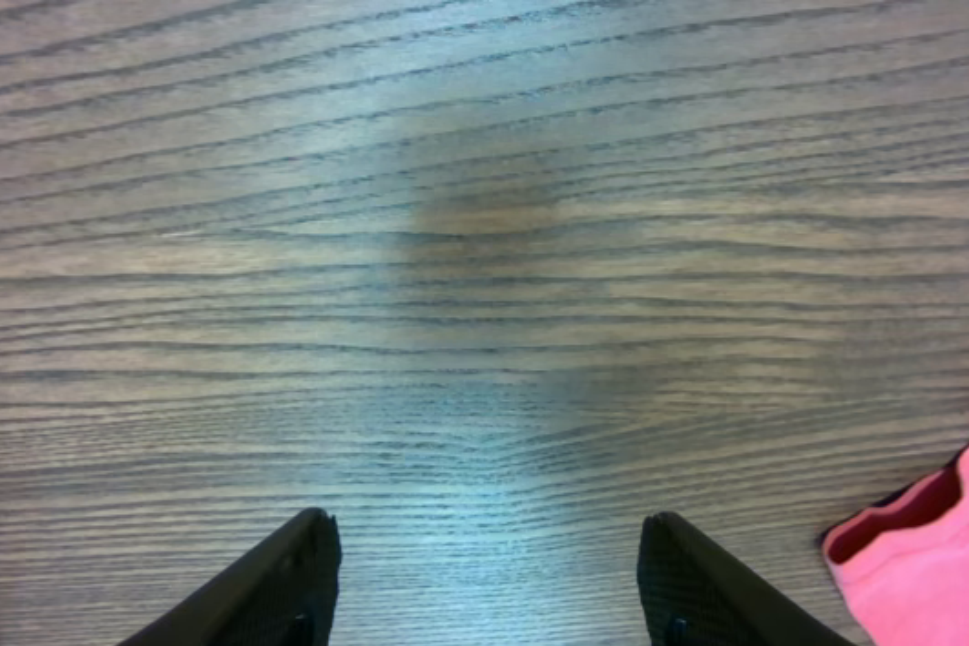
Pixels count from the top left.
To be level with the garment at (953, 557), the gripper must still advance 78 mm.
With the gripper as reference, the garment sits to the right.
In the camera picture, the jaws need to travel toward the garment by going down.
